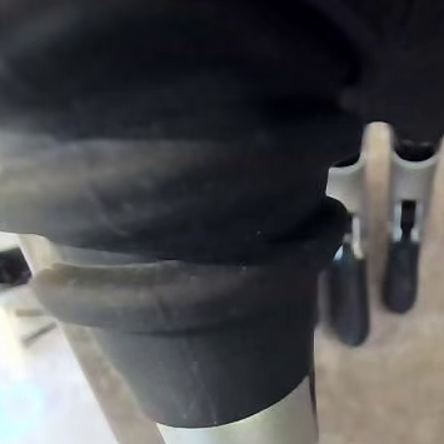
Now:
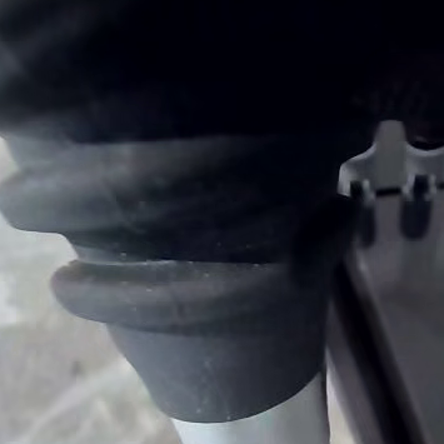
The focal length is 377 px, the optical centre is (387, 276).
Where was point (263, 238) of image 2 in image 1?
on the gripper
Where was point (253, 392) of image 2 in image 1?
on the gripper
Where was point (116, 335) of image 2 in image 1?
on the gripper
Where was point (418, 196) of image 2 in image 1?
moved
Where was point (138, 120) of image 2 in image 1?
on the gripper
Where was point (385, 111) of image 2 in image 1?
on the gripper
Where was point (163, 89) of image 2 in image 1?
on the gripper
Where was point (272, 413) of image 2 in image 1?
on the gripper
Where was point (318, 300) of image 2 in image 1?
on the gripper
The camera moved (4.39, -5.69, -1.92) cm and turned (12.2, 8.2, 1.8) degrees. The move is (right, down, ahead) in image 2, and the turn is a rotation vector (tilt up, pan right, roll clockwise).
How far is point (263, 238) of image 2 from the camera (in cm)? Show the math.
Match in image 1: it moves with the camera, so can't triangulate
Estimated depth ≈ 5.9 cm
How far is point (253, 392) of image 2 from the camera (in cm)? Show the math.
Match in image 1: it moves with the camera, so can't triangulate
Estimated depth ≈ 7.2 cm
